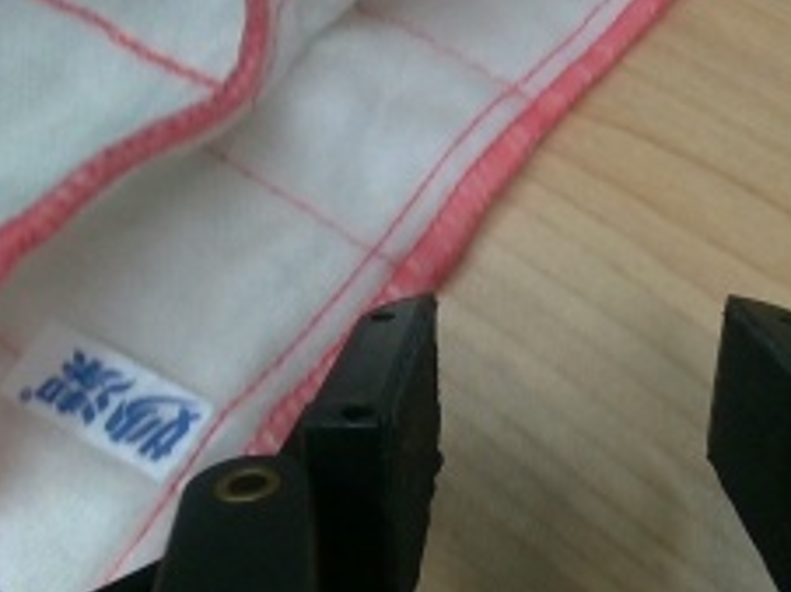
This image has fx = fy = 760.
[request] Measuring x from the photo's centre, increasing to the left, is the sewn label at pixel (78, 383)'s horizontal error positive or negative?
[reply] positive
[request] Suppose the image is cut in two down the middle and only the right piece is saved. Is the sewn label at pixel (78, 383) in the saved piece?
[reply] no
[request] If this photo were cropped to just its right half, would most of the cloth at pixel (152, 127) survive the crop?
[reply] no
